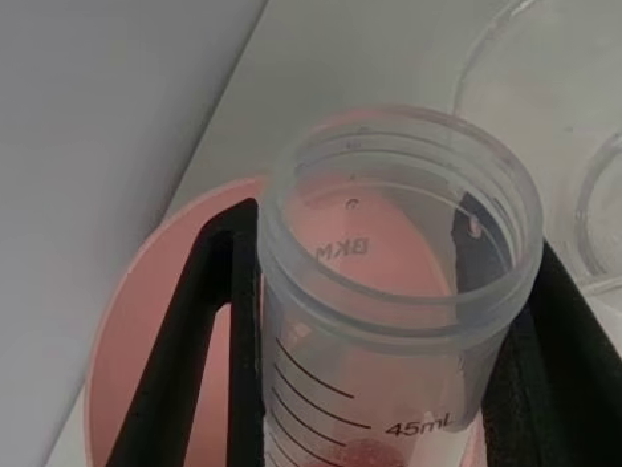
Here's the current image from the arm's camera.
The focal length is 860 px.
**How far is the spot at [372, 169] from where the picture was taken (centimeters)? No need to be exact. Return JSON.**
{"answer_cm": 11}

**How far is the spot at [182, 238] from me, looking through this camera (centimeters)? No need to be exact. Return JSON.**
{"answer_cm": 31}

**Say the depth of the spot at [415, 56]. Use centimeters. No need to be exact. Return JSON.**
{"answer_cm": 36}

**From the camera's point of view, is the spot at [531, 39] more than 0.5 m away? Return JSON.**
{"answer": false}

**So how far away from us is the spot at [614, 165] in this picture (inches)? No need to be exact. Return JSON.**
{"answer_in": 12}

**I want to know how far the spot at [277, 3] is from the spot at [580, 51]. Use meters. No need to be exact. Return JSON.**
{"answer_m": 0.19}

